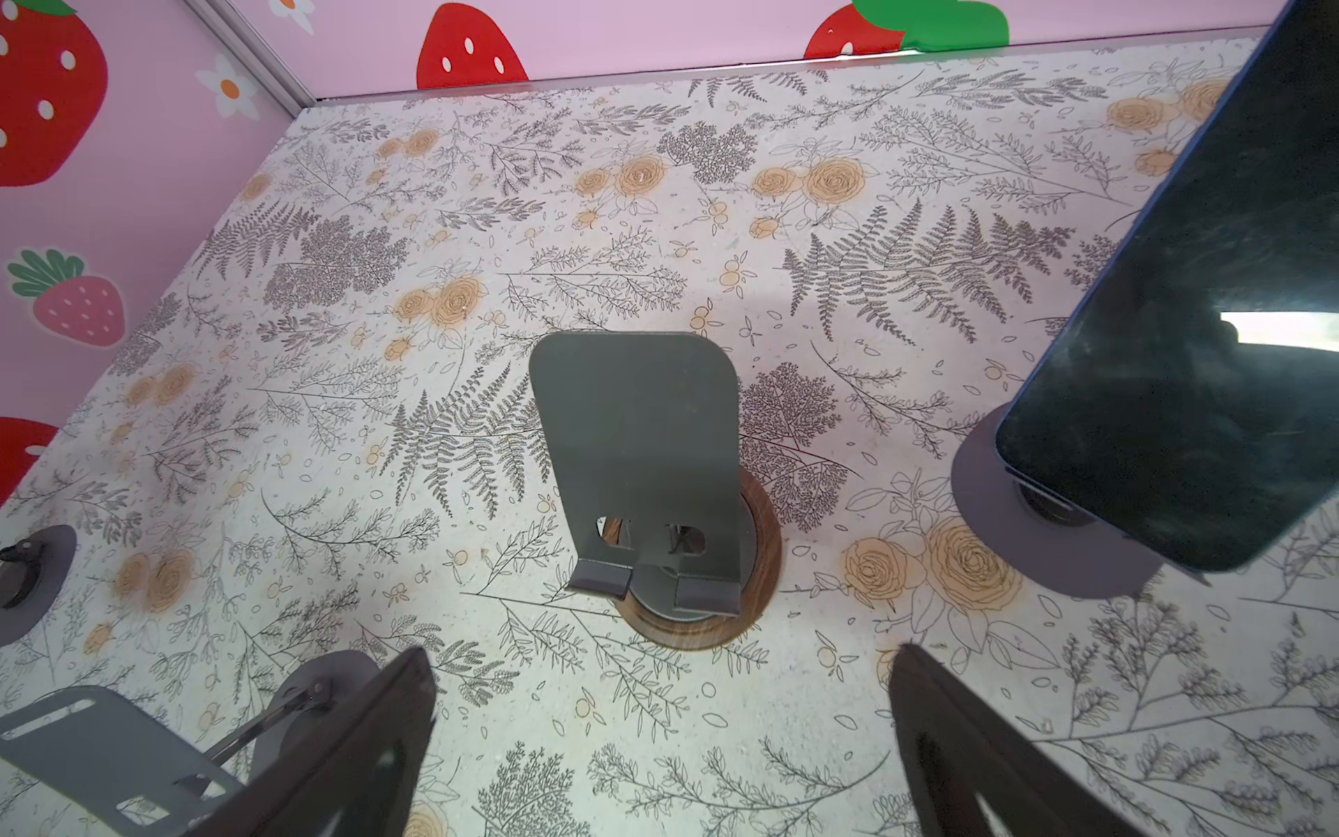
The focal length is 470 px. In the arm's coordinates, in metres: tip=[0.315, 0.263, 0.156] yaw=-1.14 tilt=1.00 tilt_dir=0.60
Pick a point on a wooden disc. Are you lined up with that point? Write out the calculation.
Wooden disc: pixel (699, 635)
Going straight down, the gripper lands at: (734, 681)
Offset right in the picture ≈ -0.014 m
Offset up in the picture ≈ 0.018 m
Picture right, in the arm's axes = (cos(yaw), sin(yaw)) = (cos(-1.14), sin(-1.14)) = (0.418, -0.909)
Picture up, in the arm's axes = (-sin(yaw), cos(yaw)) = (0.909, 0.418)
Move = offset right × picture right + offset up × picture up = -0.014 × (0.418, -0.909) + 0.018 × (0.909, 0.418) = (0.011, 0.020) m
Target = tip + move = (0.315, 0.263) + (0.011, 0.020) = (0.326, 0.283) m
Length of the move = √(0.011² + 0.020²) = 0.023 m
Lined up (within 0.02 m)? 0.023 ≥ 0.02, so no
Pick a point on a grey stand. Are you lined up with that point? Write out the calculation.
Grey stand: pixel (1062, 547)
Going straight down, the gripper lands at: (734, 681)
Offset right in the picture ≈ 0.148 m
Offset up in the picture ≈ 0.046 m
Picture right, in the arm's axes = (cos(yaw), sin(yaw)) = (cos(-1.14), sin(-1.14)) = (0.418, -0.909)
Picture up, in the arm's axes = (-sin(yaw), cos(yaw)) = (0.909, 0.418)
Move = offset right × picture right + offset up × picture up = 0.148 × (0.418, -0.909) + 0.046 × (0.909, 0.418) = (0.104, -0.115) m
Target = tip + move = (0.315, 0.263) + (0.104, -0.115) = (0.419, 0.148) m
Length of the move = √(0.104² + (-0.115)²) = 0.155 m
Lined up (within 0.02 m)? 0.155 ≥ 0.02, so no
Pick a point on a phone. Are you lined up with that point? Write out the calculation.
Phone: pixel (1169, 423)
Going straight down, the gripper lands at: (734, 681)
Offset right in the picture ≈ 0.146 m
Offset up in the picture ≈ 0.062 m
Picture right, in the arm's axes = (cos(yaw), sin(yaw)) = (cos(-1.14), sin(-1.14)) = (0.418, -0.909)
Picture up, in the arm's axes = (-sin(yaw), cos(yaw)) = (0.909, 0.418)
Move = offset right × picture right + offset up × picture up = 0.146 × (0.418, -0.909) + 0.062 × (0.909, 0.418) = (0.117, -0.107) m
Target = tip + move = (0.315, 0.263) + (0.117, -0.107) = (0.432, 0.156) m
Length of the move = √(0.117² + (-0.107)²) = 0.159 m
Lined up (within 0.02 m)? 0.159 ≥ 0.02, so no
